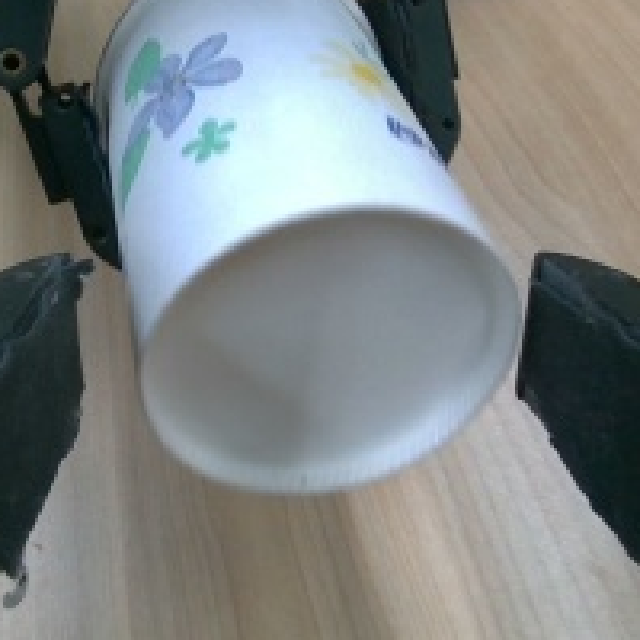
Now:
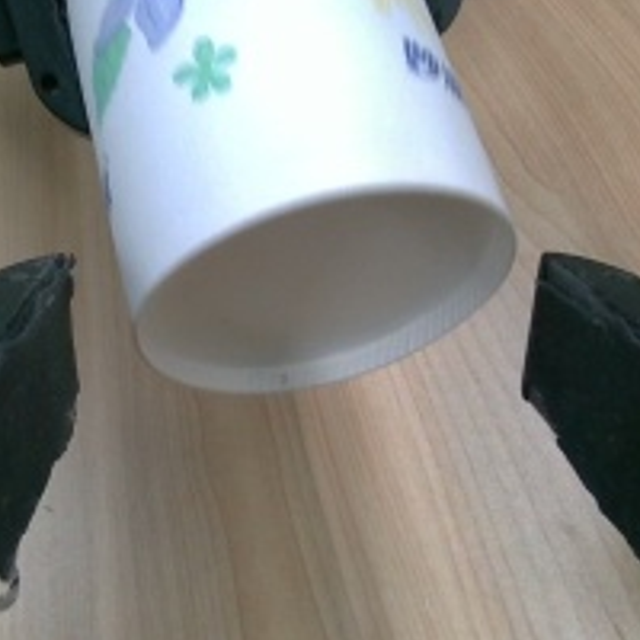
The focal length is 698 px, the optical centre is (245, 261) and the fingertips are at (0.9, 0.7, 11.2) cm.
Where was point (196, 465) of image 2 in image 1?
[195, 499]
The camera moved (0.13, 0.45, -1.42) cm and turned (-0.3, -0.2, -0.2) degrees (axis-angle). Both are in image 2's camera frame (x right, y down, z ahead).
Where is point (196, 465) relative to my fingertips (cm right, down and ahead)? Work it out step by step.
In image 1: (195, 499)
Lens distortion: small
Corrected for the turn = (195, 499) rotated by (0.3, 0.2, 0.2) degrees = (197, 495)
Parallax in y = 495 − 465 = 30 px
Pixels from centre = 495 − 261 = 234 px
Depth = (focal length × move down − pixels from centre × move ahead) ÷ parallax = (698 × 0.45 − 234 × (-1.42)) ÷ 30 = (314.1 − (-332.28)) ÷ 30 = 646.38 ÷ 30 = 21.5 cm
Right of the camera = (x − centre x) × depth ÷ focal length = (196 − 245) × 21.5 ÷ 698 = -1.5 cm
Down from the camera = (y − centre y) × depth ÷ focal length = (465 − 261) × 21.5 ÷ 698 = 6.3 cm
Offset = (right, down, depth) − fingertips = (-1.5, 6.3, 21.5) − (0.9, 0.7, 11.2) = (-2.4, 5.6, 10.3) cm
Between the fingers? no
